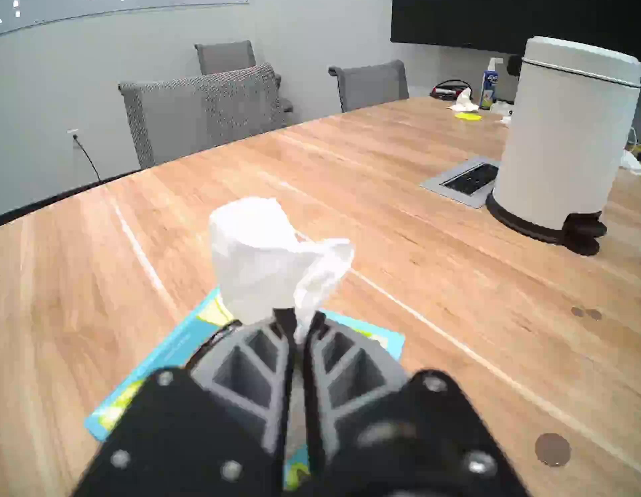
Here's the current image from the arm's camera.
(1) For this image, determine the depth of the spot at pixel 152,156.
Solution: 79.0 cm
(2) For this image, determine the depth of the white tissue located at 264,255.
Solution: 11.6 cm
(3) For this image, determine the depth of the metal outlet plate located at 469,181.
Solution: 62.1 cm
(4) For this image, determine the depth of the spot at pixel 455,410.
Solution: 7.2 cm
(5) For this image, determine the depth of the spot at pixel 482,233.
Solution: 47.2 cm
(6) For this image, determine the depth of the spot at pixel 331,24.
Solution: 176.9 cm
